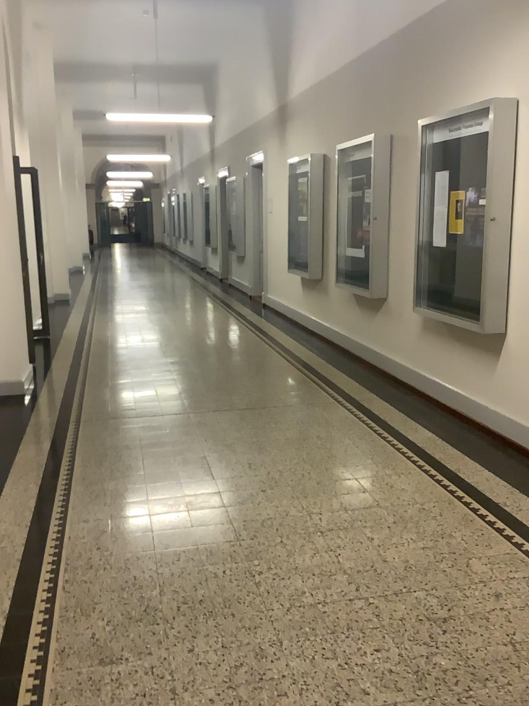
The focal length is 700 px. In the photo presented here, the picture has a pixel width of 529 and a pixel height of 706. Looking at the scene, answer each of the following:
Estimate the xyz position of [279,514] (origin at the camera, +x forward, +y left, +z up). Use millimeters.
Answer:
(3618, -77, -824)

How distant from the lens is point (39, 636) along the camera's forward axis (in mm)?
2604

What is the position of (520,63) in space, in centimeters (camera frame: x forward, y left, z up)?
(425, -155, 176)

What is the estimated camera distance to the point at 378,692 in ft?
7.57

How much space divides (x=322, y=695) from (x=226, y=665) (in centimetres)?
34

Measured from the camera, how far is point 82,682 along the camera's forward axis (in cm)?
235

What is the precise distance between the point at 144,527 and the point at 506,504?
1860 millimetres

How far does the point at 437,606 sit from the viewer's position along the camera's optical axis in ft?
9.12

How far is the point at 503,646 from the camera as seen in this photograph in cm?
254

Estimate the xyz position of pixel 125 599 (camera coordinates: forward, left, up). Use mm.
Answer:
(2830, 558, -987)

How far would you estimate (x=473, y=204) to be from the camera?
4.83 m

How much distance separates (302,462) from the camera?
436 centimetres

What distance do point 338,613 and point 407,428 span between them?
7.73 feet

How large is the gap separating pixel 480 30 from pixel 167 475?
11.4 ft

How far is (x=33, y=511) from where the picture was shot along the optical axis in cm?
367

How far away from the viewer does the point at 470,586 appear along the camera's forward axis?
115 inches

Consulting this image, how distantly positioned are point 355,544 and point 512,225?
2.36 meters
